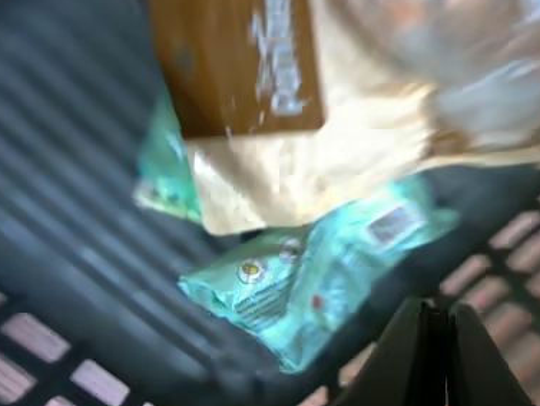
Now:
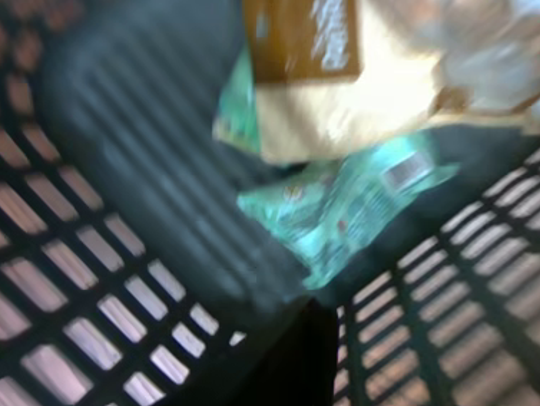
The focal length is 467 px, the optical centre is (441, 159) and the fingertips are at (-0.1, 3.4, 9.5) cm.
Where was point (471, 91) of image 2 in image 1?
[473, 125]
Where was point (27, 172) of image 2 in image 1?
out of view
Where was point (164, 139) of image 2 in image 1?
[75, 201]
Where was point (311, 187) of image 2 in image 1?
[275, 260]
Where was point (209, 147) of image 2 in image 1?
[139, 206]
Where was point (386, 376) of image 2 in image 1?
out of view
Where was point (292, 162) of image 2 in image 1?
[246, 230]
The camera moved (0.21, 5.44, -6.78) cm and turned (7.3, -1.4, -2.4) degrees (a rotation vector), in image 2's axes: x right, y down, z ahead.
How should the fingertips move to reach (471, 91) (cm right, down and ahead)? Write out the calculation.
Match in image 1: (473, 125)
Lens distortion: small
Without the rotation = (473, 125) rotated by (-7.3, 1.4, 2.4) degrees = (485, 186)
Disparity in y = 186 - 91 = 95 px
Pixels from centre = 186 - 159 = 27 px
Depth = (focal length * move down - pixels from centre * move ahead) / disparity = (467 * 5.44 - 27 * (-6.78)) / 95 = (2540.48 - (-183.06)) / 95 = 2723.54 / 95 = 28.7 cm
Right of the camera = (x - centre x) * depth / focal length = (471 - 441) * 28.7 / 467 = 1.8 cm
Down from the camera = (y - centre y) * depth / focal length = (91 - 159) * 28.7 / 467 = -4.2 cm
Offset = (right, down, depth) - fingertips = (1.8, -4.2, 28.7) - (-0.1, 3.4, 9.5) = (1.9, -7.6, 19.2) cm
Would the fingertips close on that exact spot? no
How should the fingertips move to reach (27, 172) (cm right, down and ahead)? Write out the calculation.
Match in image 1: out of view, so can't triangulate
Depth: about 23.6 cm
Right of the camera: about -21.2 cm
Down from the camera: about 0.7 cm
Offset = (right, down, depth) - fingertips = (-21.2, 0.7, 23.6) - (-0.1, 3.4, 9.5) = (-21.1, -2.7, 14.1) cm
Would the fingertips close on that exact spot? no
